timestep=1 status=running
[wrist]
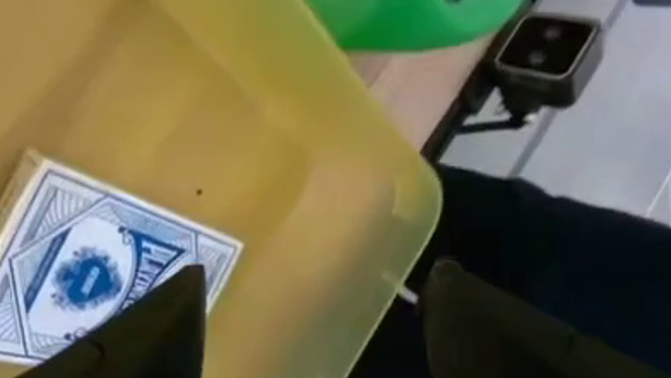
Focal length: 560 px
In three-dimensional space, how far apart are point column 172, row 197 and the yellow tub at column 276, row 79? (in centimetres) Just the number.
6.3
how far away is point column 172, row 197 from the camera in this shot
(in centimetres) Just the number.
21.7
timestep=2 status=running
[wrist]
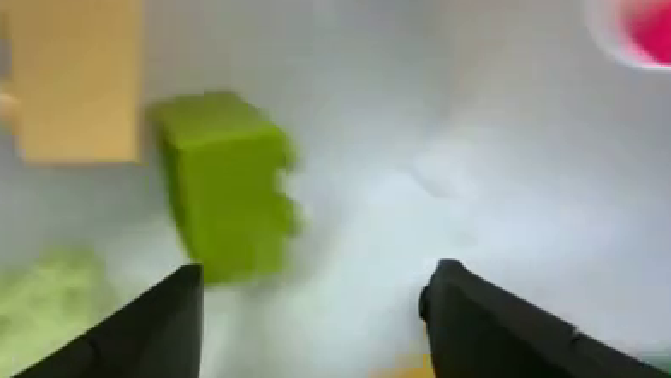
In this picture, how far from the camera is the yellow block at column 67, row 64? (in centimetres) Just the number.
8.7
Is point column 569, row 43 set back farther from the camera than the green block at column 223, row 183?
yes
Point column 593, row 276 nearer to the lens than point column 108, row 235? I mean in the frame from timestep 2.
no
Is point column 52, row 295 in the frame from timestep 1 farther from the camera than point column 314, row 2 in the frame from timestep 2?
yes
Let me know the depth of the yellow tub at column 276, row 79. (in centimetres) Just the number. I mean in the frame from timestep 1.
20.6
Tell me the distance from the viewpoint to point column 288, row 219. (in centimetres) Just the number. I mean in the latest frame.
12.0
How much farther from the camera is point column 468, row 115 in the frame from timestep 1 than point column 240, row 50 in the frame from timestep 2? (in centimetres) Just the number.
22.2
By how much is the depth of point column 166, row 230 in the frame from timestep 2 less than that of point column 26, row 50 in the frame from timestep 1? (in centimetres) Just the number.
2.5
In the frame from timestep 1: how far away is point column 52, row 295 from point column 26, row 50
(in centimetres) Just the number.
7.9
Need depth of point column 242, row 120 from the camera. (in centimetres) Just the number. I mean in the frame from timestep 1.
23.0
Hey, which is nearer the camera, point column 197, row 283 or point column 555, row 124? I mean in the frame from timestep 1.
point column 197, row 283
